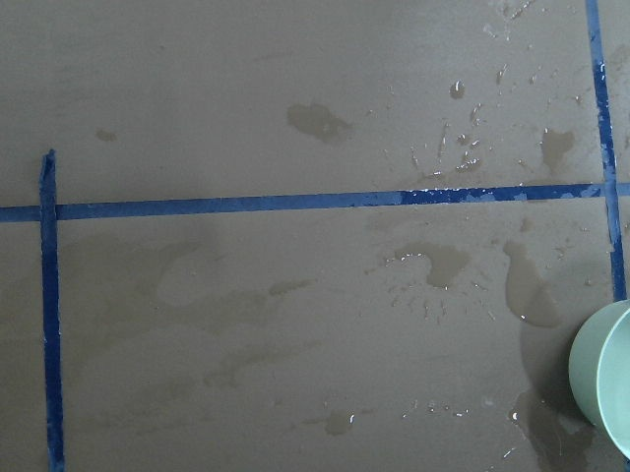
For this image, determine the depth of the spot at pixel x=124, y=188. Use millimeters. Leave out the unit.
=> 302
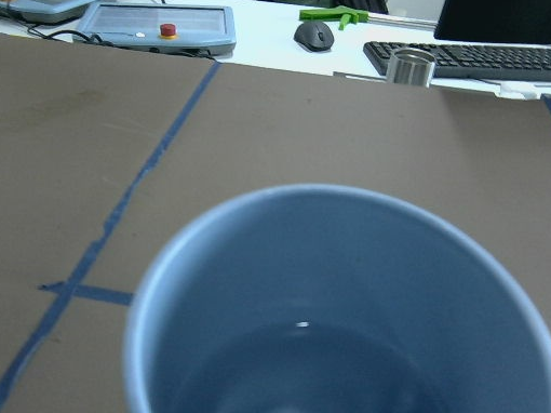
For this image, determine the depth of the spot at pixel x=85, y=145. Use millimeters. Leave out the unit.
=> 441
